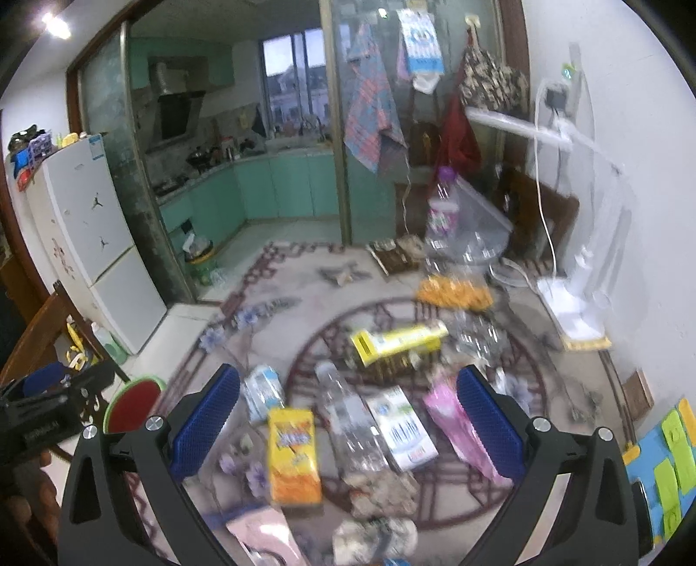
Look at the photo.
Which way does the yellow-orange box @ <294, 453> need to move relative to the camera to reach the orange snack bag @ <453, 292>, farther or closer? farther
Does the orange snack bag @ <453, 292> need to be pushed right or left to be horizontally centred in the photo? left
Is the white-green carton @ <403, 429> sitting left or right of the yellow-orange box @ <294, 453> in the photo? right
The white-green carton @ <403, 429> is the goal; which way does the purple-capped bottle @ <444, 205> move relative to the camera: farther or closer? closer
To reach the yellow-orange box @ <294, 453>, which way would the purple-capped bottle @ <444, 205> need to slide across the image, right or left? left
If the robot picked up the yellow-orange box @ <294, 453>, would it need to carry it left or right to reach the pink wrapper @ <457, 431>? right
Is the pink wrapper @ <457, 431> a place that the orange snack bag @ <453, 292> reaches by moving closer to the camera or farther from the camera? closer
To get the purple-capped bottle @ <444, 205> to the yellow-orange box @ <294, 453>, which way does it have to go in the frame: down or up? down
